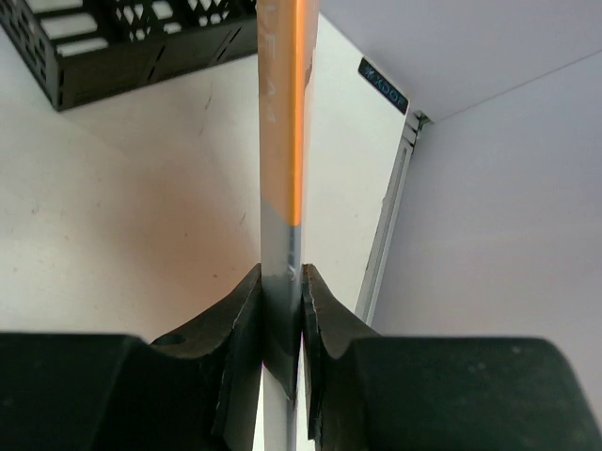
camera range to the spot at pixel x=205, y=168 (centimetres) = 38.9
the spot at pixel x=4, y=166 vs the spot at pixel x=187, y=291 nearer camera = spot at pixel x=4, y=166
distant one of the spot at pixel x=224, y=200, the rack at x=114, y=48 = spot at pixel x=224, y=200
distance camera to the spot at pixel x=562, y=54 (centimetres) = 46.8
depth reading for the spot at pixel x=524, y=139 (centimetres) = 47.6
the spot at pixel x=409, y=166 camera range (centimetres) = 63.6
